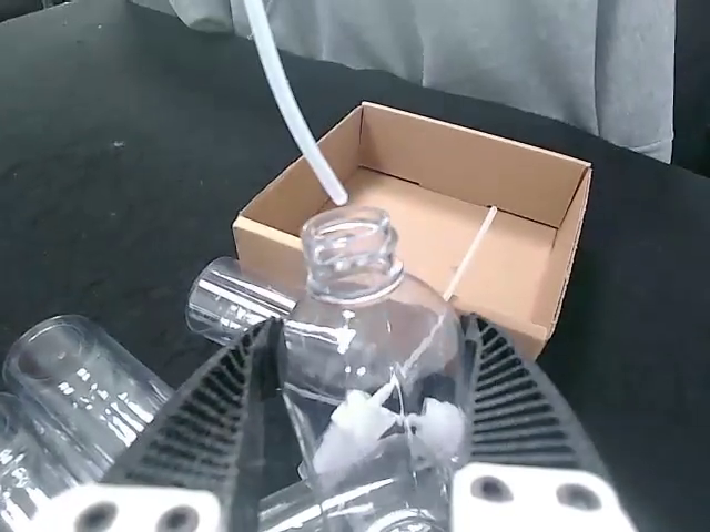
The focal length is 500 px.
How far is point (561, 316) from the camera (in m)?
0.28
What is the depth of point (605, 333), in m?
0.28
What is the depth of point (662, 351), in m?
0.27
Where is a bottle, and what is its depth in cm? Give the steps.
Location: (375, 387)
Endpoints: (285, 369), (463, 369)
Size in the image = 463 - 285 = 178 px
Physical size ≈ 4.2 cm
Depth = focal length × physical size / size in the image = 500 × 4.2 / 178 = 11.8 cm
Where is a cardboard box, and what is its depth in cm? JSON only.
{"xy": [435, 172], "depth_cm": 36.0}
